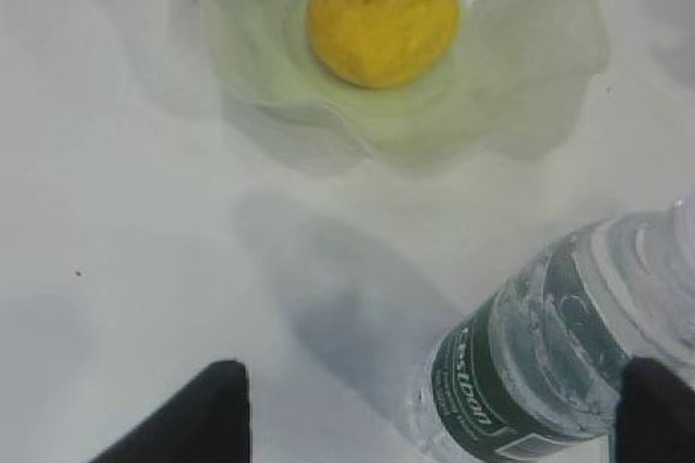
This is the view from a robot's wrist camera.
What's the remaining forward stroke to the bottle? Use cm. No need to be exact. Answer in JSON.
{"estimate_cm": 8}
Relative to my fingertips, how far to the side is the bottle? Use cm. No need to be exact. Answer in JSON. Use signs: + is right.
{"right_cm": 4}
